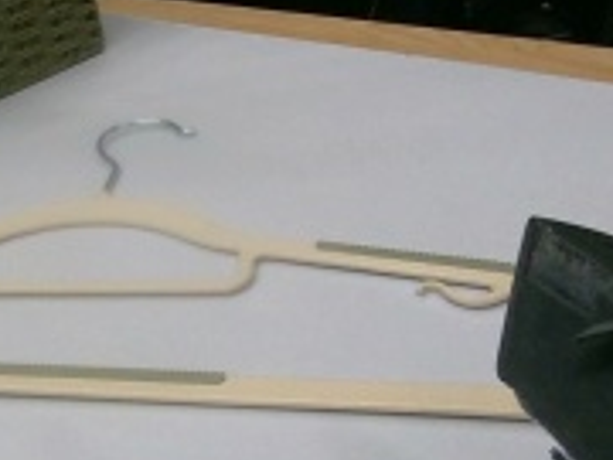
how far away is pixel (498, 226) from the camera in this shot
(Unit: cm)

roughly 31 centimetres

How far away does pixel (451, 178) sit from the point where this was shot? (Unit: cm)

roughly 34 centimetres

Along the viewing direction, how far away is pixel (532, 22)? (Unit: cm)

roughly 206 centimetres

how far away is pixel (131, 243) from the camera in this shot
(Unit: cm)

roughly 32 centimetres

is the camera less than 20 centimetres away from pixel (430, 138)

nope

